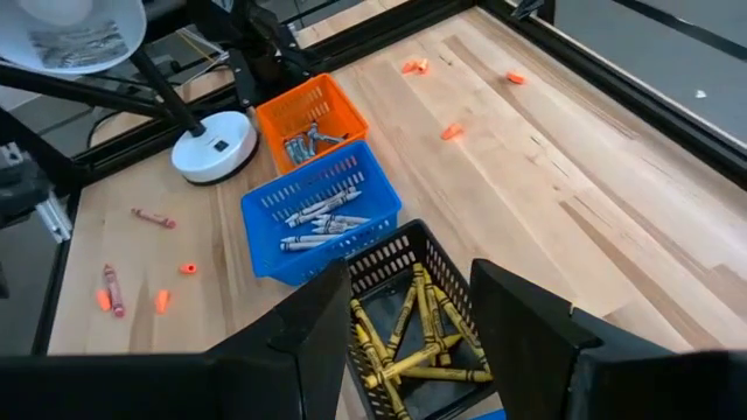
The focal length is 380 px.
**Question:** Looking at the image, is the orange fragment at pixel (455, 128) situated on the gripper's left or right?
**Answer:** right

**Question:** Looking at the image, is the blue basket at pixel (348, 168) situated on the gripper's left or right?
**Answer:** left

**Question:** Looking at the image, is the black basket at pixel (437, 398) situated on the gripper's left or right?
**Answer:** right

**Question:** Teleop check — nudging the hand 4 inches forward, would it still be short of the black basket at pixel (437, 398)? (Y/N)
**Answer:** Y

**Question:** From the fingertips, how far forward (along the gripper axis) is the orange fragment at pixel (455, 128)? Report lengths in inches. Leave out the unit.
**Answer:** 15.3

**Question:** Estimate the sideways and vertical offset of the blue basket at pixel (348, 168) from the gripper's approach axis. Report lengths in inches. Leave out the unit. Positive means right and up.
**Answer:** -1.9, -2.1

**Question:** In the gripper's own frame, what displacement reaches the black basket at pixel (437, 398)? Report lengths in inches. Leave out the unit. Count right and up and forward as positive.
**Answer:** 1.4, -7.7, 5.4

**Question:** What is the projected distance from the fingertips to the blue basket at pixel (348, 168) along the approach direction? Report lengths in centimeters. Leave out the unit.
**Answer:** 33.1

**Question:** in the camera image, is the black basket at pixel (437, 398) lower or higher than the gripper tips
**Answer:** lower

